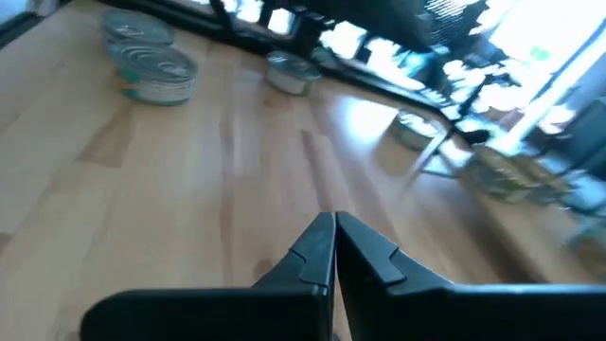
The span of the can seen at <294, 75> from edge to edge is 7.8 cm.
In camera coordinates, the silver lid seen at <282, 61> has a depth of 50.1 cm.
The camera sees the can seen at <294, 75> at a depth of 47.8 cm.
